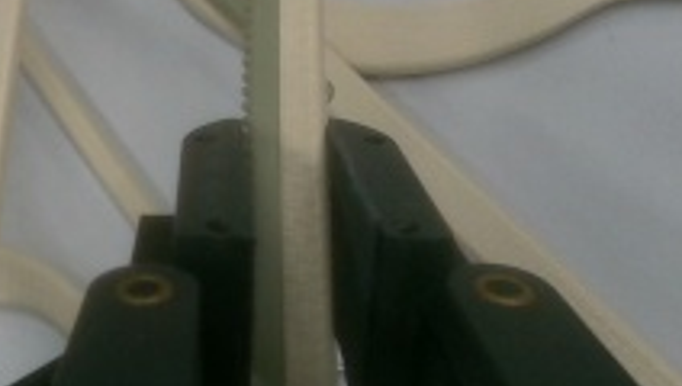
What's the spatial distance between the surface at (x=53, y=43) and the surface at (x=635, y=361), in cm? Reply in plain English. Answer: The direct distance between the surface at (x=53, y=43) and the surface at (x=635, y=361) works out to 16 cm.
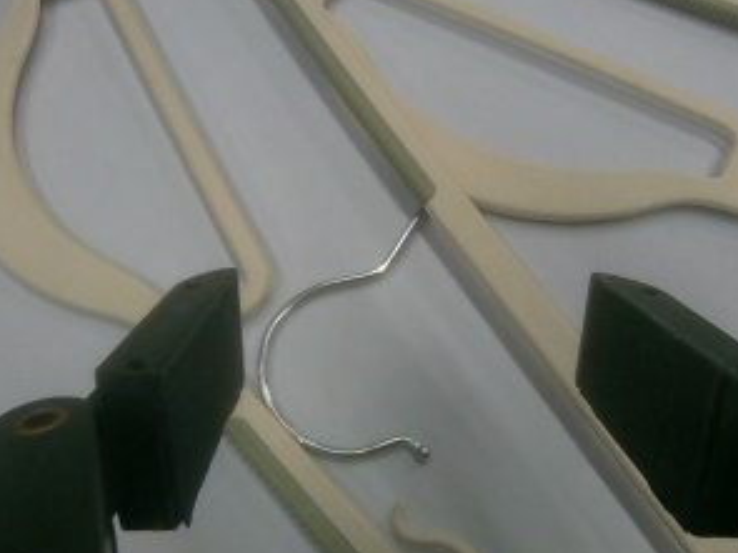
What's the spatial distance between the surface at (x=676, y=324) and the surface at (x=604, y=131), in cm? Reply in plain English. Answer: The direct distance between the surface at (x=676, y=324) and the surface at (x=604, y=131) works out to 12 cm.
